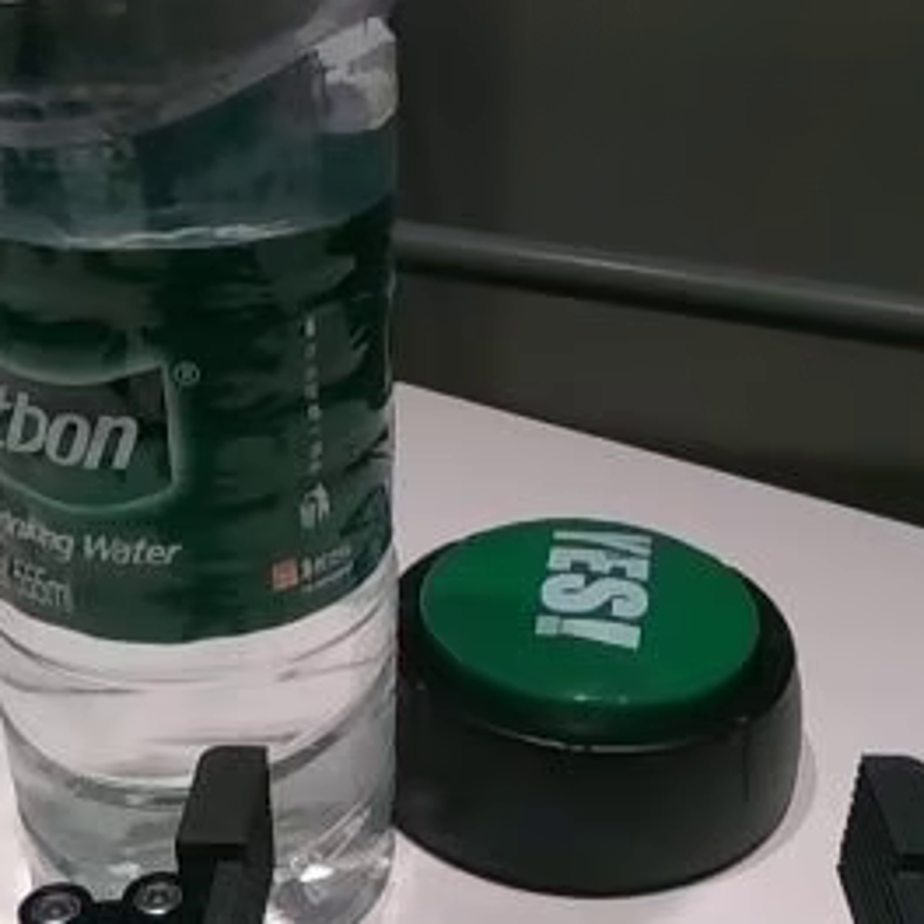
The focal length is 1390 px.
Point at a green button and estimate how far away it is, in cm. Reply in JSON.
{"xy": [596, 631], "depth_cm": 25.5}
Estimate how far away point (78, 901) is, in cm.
14.6
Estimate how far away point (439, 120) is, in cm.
86.7
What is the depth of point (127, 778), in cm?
20.2
